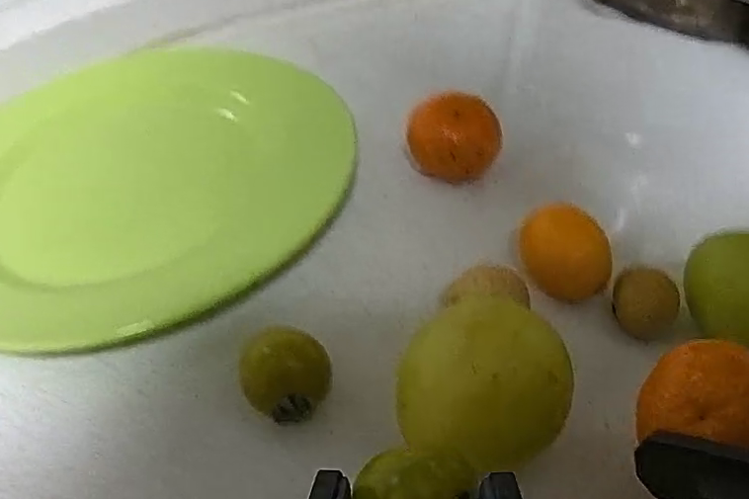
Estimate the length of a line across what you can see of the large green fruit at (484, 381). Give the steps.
Actual size ≈ 4.7 cm
Endpoints: (405, 351), (567, 414)
Size in pixels = √((567 - 405)² + (414 - 351)²) = 174 px
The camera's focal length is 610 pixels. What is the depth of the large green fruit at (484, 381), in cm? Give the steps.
Distance = focal length · actual size / size in pixels = 610 · 4.7 / 174 = 16.5 cm
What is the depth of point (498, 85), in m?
0.343
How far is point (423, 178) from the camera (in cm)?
27.3
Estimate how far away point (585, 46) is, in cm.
40.2
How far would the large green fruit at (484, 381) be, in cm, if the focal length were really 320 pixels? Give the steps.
Distance = focal length · actual size / size in pixels = 320 · 4.7 / 174 = 8.6 cm
